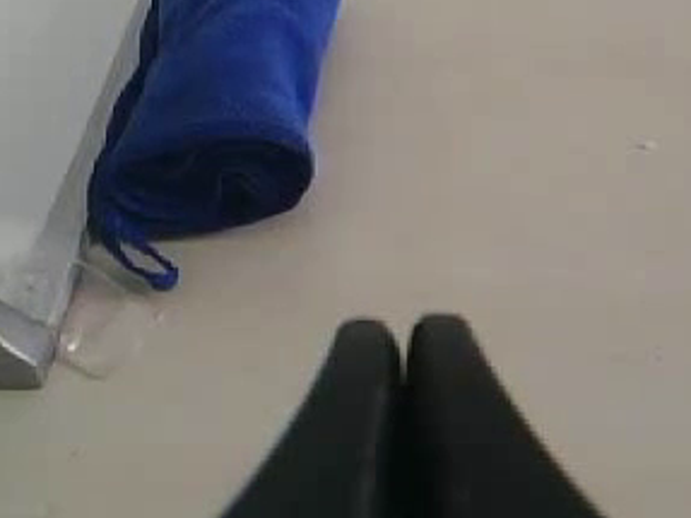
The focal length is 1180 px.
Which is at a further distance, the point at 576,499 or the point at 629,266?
the point at 629,266

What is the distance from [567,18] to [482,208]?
12.4 centimetres

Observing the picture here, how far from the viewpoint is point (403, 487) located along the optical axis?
10.6 centimetres

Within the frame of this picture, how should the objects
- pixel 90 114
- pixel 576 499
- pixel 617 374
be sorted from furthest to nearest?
1. pixel 90 114
2. pixel 617 374
3. pixel 576 499

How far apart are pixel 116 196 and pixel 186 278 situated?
36 millimetres

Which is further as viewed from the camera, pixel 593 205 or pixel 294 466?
pixel 593 205

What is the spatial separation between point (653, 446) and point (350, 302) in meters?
0.101

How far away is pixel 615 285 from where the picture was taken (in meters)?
0.370

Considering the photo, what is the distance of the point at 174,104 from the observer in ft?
1.283

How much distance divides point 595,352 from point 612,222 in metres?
0.057

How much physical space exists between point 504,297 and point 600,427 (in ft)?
0.180

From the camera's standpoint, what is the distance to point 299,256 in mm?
392

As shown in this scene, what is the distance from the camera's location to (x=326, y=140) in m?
0.435

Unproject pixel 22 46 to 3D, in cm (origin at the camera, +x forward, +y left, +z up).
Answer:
(49.2, 13.3, 8.8)

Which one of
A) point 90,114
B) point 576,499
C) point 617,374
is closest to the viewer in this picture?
point 576,499

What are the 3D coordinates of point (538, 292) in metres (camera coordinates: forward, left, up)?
(0.371, -0.060, -0.010)

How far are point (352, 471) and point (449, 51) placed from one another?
395mm

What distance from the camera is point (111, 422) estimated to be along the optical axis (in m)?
0.350

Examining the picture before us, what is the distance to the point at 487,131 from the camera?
1.417 ft

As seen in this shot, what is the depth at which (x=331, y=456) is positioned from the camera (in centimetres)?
9.3

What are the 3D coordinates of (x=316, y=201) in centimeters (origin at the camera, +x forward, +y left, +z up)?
(41.1, 1.0, 2.0)

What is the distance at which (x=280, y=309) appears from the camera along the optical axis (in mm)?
376

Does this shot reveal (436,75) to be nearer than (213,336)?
No
